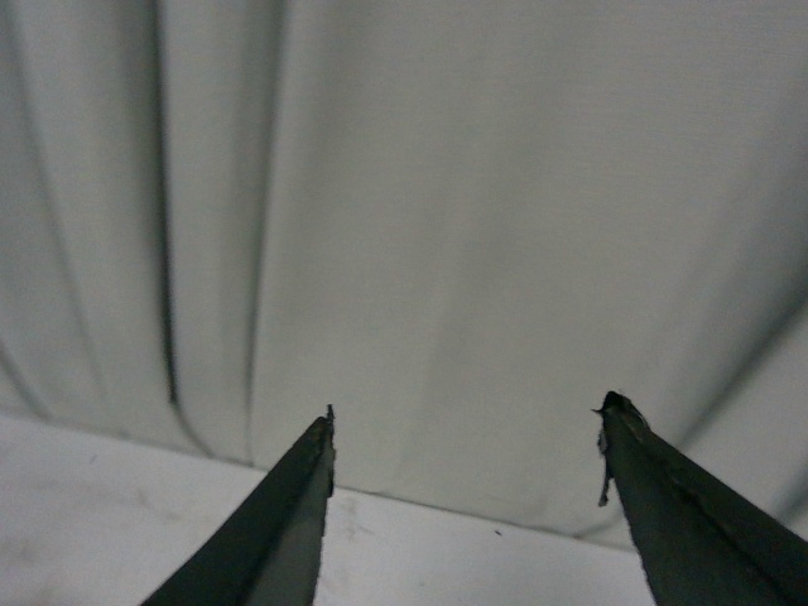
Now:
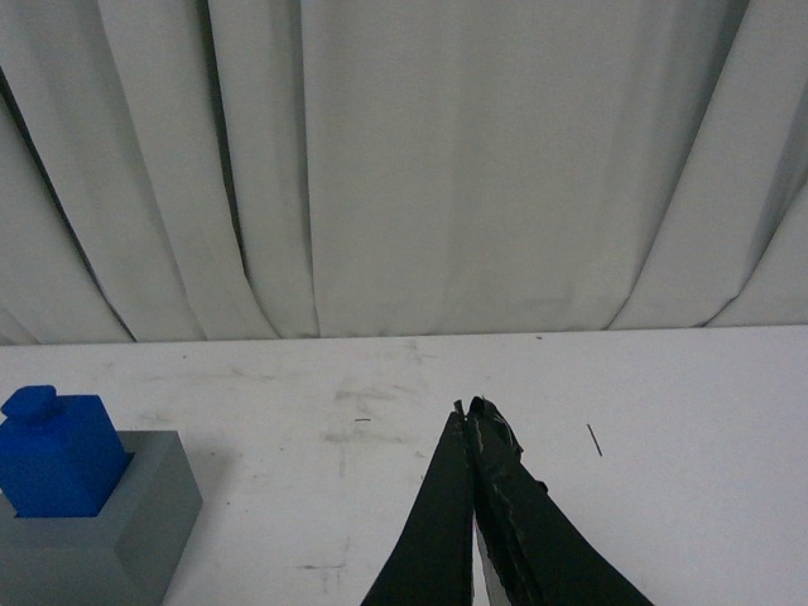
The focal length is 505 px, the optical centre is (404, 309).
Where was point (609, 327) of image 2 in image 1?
[581, 537]
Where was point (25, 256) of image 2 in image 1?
out of view
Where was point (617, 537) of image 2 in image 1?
out of view
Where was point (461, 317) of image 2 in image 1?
[413, 492]
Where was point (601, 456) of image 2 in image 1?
out of view
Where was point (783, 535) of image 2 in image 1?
out of view
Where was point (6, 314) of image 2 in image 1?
out of view
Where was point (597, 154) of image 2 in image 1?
[605, 386]
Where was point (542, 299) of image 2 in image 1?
[509, 500]
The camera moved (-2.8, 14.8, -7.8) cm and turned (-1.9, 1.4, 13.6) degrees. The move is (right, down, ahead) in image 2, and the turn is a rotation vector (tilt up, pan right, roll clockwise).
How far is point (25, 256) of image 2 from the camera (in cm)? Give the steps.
Match in image 1: out of view, so can't triangulate
Depth ≈ 49.7 cm
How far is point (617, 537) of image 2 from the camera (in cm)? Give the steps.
Match in image 1: out of view, so can't triangulate
Depth ≈ 37.3 cm
